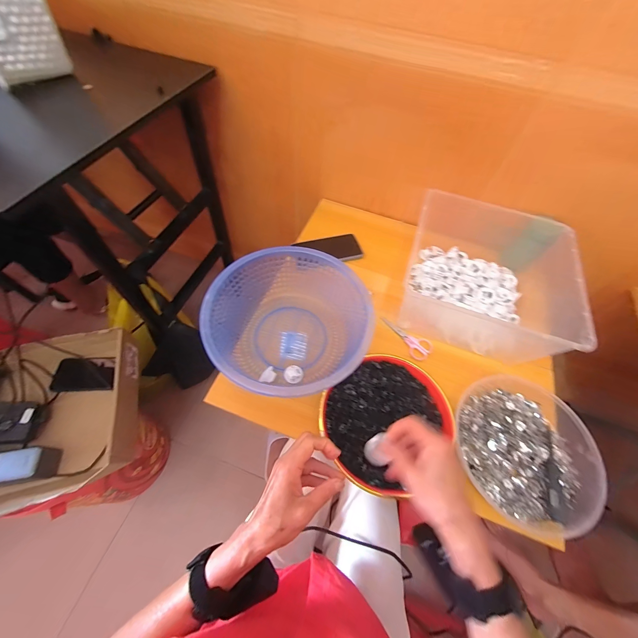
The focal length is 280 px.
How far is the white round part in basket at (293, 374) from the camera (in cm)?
51.3
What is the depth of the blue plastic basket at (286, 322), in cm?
50.5
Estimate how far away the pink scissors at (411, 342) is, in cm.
57.4
